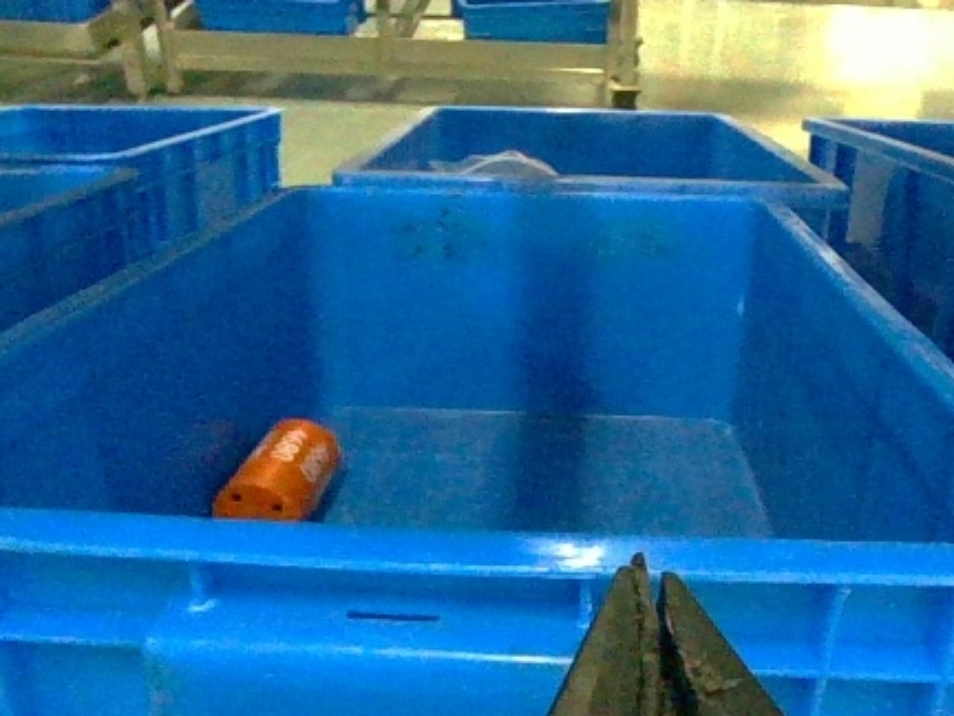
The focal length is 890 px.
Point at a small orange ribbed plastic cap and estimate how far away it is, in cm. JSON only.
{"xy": [279, 469], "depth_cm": 46.7}
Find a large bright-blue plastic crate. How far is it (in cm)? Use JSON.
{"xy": [482, 584], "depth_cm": 18.6}
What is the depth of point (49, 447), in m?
0.314
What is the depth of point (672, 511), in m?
0.516
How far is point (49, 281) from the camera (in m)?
0.502
